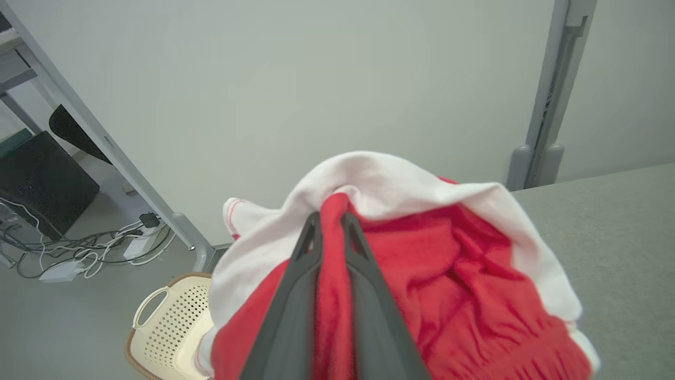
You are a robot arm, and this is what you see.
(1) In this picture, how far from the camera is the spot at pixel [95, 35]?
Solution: about 44.5 cm
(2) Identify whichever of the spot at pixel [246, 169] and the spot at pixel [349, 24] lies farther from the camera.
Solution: the spot at pixel [246, 169]
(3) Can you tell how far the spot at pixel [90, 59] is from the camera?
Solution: about 46.9 cm
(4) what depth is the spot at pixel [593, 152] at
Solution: about 62.6 cm
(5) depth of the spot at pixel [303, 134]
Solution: about 59.7 cm
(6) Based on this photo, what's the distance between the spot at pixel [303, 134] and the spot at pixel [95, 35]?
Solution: about 42.5 cm
